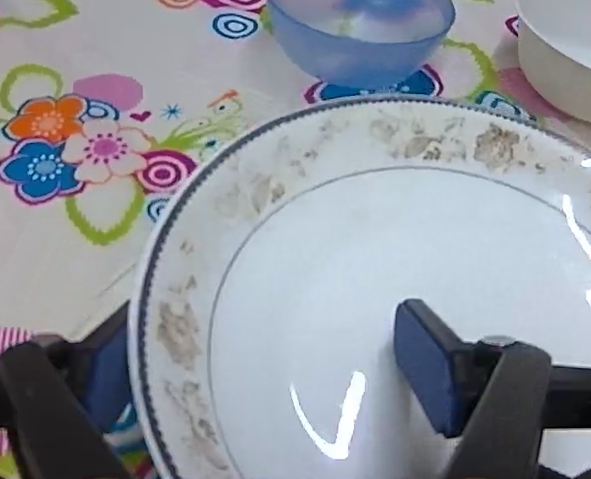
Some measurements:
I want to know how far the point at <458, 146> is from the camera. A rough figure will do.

20cm

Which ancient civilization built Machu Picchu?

Machu Picchu was built by the Inca.

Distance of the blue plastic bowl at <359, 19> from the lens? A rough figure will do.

37cm

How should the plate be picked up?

Gently, by its rim

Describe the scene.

A white plate with a faded floral rim and a dark edge fills much of the view, with dark gripper fingers on either side of its left rim. Behind it are a translucent blue bowl and part of a white container. Everything rests on a pale cloth printed with bright flowers, hearts and circles.

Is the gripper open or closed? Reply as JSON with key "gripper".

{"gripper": "open"}

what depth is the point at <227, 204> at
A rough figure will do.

17cm

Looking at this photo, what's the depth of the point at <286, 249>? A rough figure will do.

17cm

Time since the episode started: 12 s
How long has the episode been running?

12 seconds

